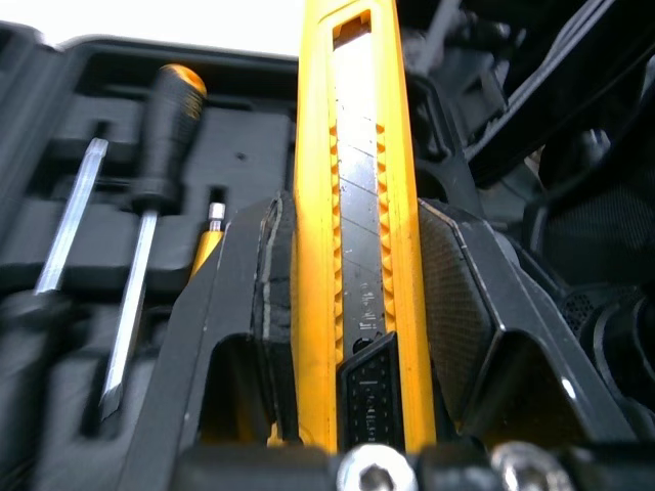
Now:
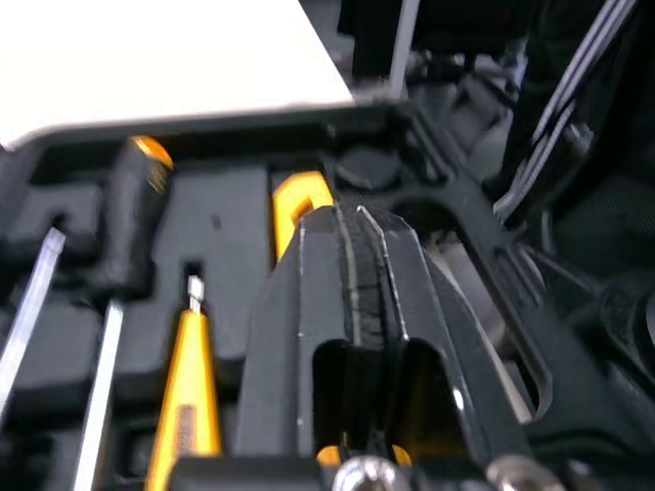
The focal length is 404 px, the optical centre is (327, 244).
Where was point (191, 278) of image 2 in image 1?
[213, 205]
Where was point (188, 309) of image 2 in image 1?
[208, 229]
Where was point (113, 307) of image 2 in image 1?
[147, 214]
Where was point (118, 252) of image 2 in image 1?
[154, 167]
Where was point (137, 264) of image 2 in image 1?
[170, 180]
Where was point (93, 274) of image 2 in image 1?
[131, 182]
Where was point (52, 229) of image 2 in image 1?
[96, 137]
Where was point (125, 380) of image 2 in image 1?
[155, 274]
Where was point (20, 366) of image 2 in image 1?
[71, 248]
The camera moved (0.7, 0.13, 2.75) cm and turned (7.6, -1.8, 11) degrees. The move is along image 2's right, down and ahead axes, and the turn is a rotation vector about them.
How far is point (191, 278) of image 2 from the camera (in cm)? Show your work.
Match in image 1: (213, 205)
Lens distortion: small
Corrected for the turn = (213, 205) rotated by (-7.6, 1.8, -11) degrees = (226, 280)
Shift in x = 226 - 191 = 35 px
Pixels from centre = 226 - 327 = -101 px
Depth = (focal length * move right - pixels from centre * move ahead) / shift = (404 * 0.7 - (-101) * 2.75) / 35 = (282.8 - (-277.75)) / 35 = 560.55 / 35 = 16.0 cm
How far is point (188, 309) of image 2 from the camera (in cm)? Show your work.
Match in image 1: (208, 229)
Lens distortion: small
Corrected for the turn = (208, 229) rotated by (-7.6, 1.8, -11) degrees = (225, 304)
Shift in x = 225 - 188 = 37 px
Pixels from centre = 225 - 327 = -102 px
Depth = (focal length * move right - pixels from centre * move ahead) / shift = (404 * 0.7 - (-102) * 2.75) / 37 = (282.8 - (-280.5)) / 37 = 563.3 / 37 = 15.2 cm
